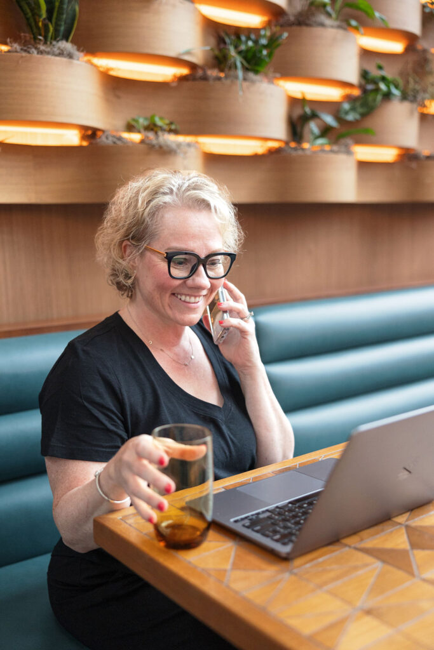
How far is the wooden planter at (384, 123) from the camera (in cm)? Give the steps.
Opposite edges: (346, 123), (419, 130)
Physical span ≈ 31.1 cm
Apparent span = sqrt((419 - 346)^2 + (130 - 123)^2) = 73 px
Focal length ≈ 630 px
Distance = focal length * physical span / apparent span = 630 * 31.1 / 73 = 268.4 cm
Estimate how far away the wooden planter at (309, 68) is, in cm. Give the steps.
Opposite edges: (270, 64), (359, 64)
Physical span ≈ 33.0 cm
Apparent span = 359 - 270 = 89 px
Distance = focal length * physical span / apparent span = 630 * 33.0 / 89 = 233.6 cm
